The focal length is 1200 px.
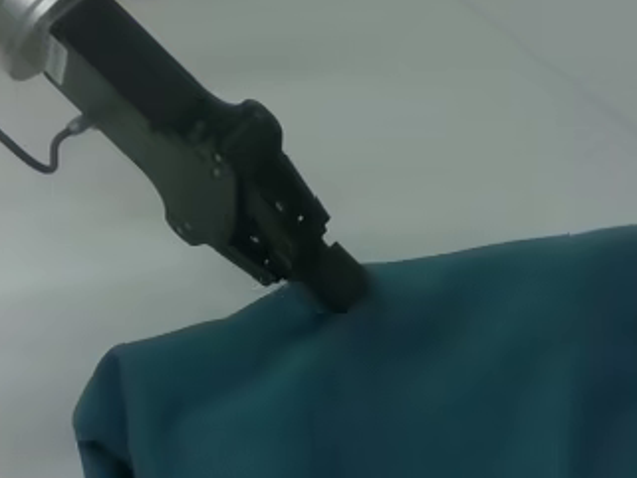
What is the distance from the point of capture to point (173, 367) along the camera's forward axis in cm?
46.4

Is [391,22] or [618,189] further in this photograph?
[391,22]

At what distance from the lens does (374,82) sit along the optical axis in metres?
0.762

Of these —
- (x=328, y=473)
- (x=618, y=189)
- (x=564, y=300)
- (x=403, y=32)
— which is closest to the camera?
(x=328, y=473)

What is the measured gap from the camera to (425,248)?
23.49 inches

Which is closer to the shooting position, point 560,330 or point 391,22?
point 560,330

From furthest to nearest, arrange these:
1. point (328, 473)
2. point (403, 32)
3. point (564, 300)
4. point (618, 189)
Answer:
point (403, 32), point (618, 189), point (564, 300), point (328, 473)

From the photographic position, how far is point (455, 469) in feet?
1.440

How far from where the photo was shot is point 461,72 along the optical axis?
0.780 metres

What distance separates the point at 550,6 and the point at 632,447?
19.32 inches

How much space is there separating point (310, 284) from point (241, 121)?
78 millimetres

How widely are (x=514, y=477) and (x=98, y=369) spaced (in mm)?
165

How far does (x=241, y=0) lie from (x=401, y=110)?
0.676 feet

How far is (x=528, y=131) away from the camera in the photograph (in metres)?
0.709

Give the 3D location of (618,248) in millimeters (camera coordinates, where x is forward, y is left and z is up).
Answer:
(511, -127, -4)

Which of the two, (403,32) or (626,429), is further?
(403,32)

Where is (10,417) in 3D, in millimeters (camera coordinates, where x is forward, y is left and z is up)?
(483, 124, -72)

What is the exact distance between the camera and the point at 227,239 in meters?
0.459

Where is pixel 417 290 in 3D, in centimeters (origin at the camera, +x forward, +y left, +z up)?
(50.7, -4.2, -2.2)

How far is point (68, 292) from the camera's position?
55.8 centimetres

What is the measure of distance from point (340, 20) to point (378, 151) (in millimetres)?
196

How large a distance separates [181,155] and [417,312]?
124 mm

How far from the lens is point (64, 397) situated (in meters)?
0.495
